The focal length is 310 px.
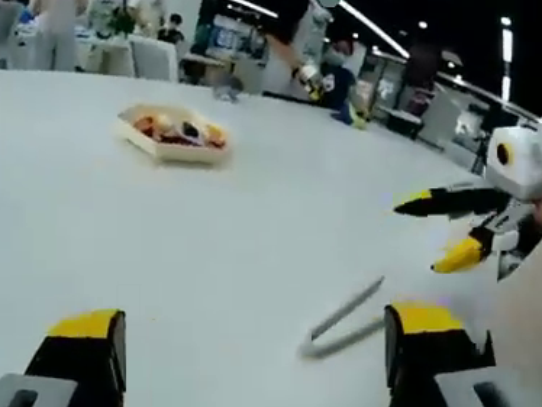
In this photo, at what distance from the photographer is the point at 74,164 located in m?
0.248

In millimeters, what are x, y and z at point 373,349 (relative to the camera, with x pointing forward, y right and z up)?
(173, 65, -94)

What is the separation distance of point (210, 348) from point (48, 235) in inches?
5.44

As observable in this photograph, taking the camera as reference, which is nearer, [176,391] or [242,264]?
[176,391]

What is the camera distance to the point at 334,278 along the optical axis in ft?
0.714

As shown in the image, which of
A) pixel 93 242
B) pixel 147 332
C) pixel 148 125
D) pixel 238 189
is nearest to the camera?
pixel 147 332

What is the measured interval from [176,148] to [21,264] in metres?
0.188

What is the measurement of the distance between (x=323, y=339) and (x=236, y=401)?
0.219 ft

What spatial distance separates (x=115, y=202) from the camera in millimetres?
225

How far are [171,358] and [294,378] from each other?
67 millimetres

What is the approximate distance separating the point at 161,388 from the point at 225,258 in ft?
0.337

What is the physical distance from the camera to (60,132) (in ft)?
0.926

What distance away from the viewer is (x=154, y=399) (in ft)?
0.398

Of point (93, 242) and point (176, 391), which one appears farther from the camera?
point (93, 242)

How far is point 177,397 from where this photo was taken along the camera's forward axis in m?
0.126

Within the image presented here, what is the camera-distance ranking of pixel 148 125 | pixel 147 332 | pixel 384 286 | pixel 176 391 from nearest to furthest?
1. pixel 176 391
2. pixel 147 332
3. pixel 384 286
4. pixel 148 125

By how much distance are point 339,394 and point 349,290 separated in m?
0.082

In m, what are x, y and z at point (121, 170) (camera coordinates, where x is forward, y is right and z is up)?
(0.260, -0.138, 0.028)

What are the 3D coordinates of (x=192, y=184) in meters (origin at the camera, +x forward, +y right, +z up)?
(0.270, -0.071, 0.016)

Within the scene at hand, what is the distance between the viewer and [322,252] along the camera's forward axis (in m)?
0.238

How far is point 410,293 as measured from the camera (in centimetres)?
21.9

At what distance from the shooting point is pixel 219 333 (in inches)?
6.42

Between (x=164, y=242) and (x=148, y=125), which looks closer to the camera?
(x=164, y=242)
